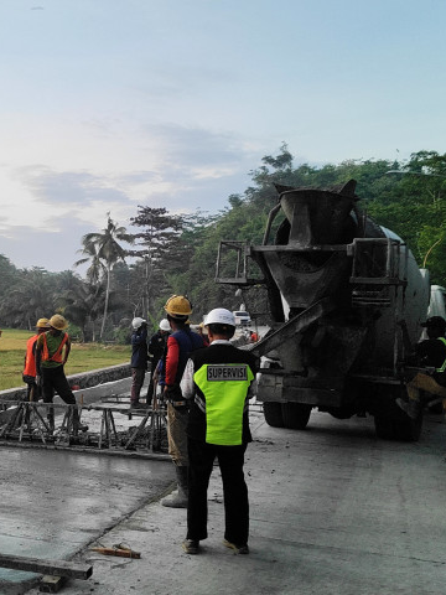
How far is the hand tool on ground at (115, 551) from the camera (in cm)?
512.9
